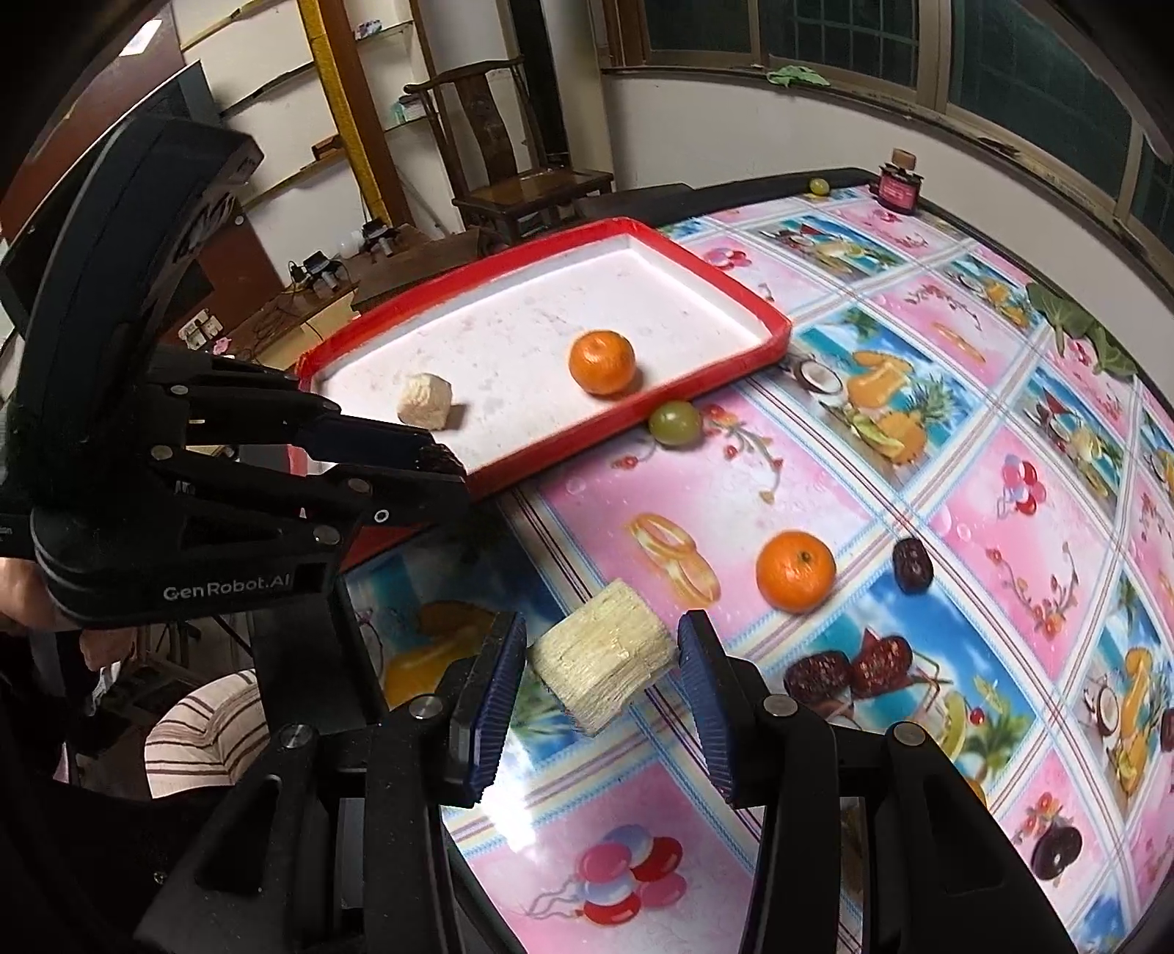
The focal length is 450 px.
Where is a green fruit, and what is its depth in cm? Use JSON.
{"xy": [817, 186], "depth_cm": 41.5}
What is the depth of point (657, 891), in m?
0.122
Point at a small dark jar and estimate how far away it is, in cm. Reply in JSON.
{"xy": [898, 186], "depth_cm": 37.3}
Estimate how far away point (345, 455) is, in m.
0.154
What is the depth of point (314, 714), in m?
0.169
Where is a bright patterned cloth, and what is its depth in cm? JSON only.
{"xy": [954, 456], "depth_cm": 20.6}
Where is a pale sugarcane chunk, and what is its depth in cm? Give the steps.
Pixel: (601, 665)
Edge pixels: (555, 696), (655, 613)
Apparent size = √((655 − 555)² + (696 − 613)²) = 130 px
Real size ≈ 3.3 cm
Depth = focal length × real size / apparent size = 450 × 3.3 / 130 = 11.4 cm
